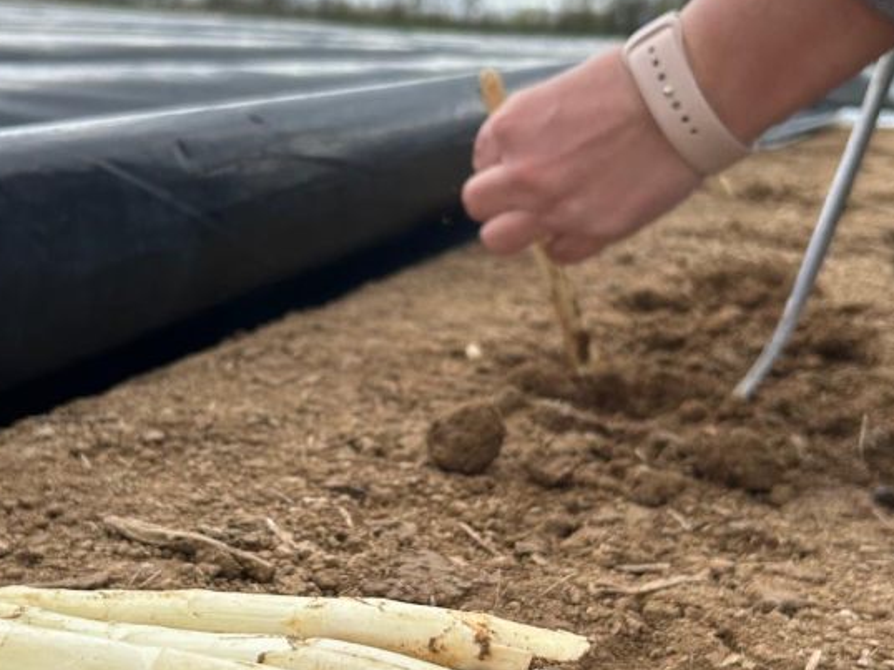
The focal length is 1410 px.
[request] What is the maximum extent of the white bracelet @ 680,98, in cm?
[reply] 7.0 centimeters
